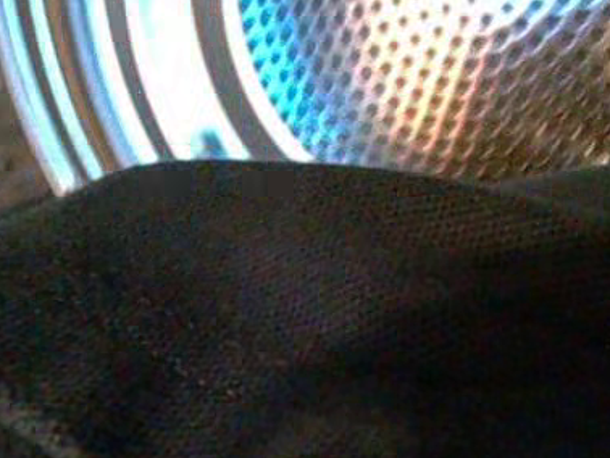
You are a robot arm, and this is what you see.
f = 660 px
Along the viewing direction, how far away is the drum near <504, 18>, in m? around 0.413 m
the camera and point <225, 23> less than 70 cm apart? yes
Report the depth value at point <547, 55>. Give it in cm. around 40.9 cm
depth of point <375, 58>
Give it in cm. around 45.0 cm
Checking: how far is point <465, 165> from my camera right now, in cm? around 44.2 cm
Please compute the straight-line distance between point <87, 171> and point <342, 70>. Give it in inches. around 7.6 in
